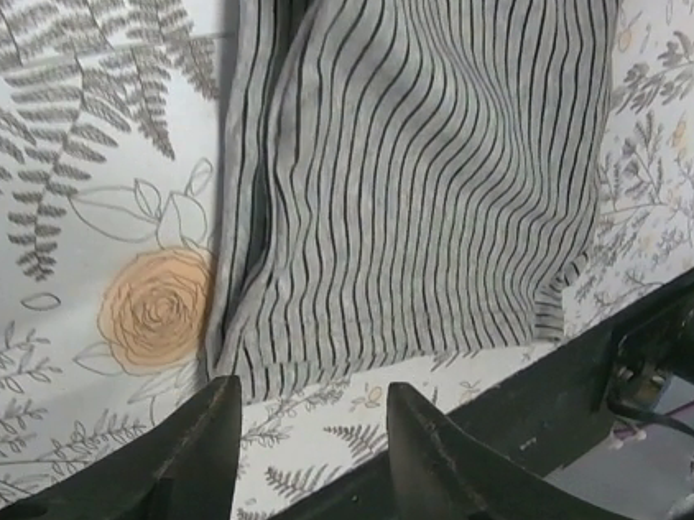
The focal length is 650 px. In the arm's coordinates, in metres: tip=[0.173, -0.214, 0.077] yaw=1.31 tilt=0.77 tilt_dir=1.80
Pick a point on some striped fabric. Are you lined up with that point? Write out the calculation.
Striped fabric: pixel (420, 102)
Where the gripper would land if lowered straight down: (178, 294)
Offset right in the image ≈ 0.075 m
Offset up in the image ≈ 0.047 m
Image right, in the arm's axes = (cos(yaw), sin(yaw)) = (cos(1.31), sin(1.31)) = (0.258, 0.966)
Image up, in the arm's axes = (-sin(yaw), cos(yaw)) = (-0.966, 0.258)
Move = offset right × image right + offset up × image up = 0.075 × (0.258, 0.966) + 0.047 × (-0.966, 0.258) = (-0.026, 0.085) m
New position = tip + move = (0.173, -0.214) + (-0.026, 0.085) = (0.147, -0.129) m
Distance to move = √((-0.026)² + 0.085²) = 0.089 m
Lined up (within 0.02 m)? 0.089 ≥ 0.02, so no
